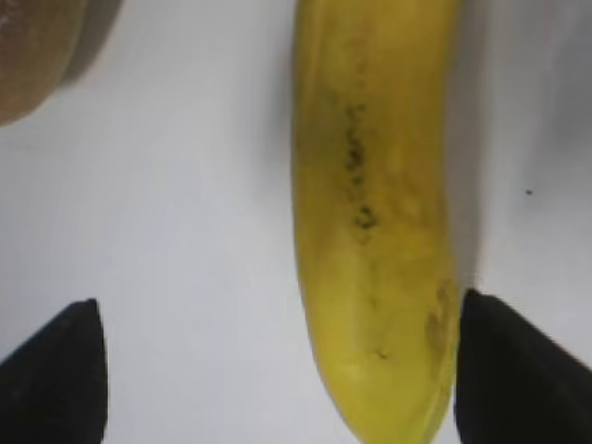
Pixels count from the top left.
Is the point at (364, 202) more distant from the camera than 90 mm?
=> yes
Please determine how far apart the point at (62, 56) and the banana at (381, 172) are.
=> 89 mm
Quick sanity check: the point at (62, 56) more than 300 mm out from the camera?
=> no
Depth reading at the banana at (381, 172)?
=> 139 mm
